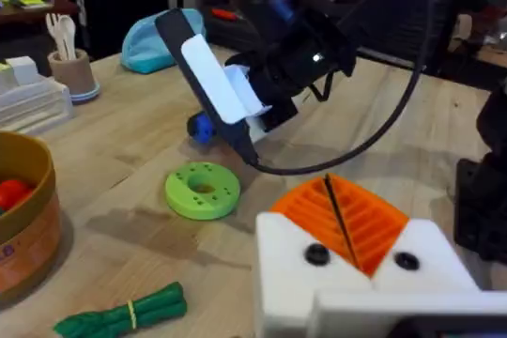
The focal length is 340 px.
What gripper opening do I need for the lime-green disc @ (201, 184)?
8.6 cm
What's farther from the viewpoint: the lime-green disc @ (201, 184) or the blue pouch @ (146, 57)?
The blue pouch
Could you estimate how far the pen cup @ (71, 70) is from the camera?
53.1 cm
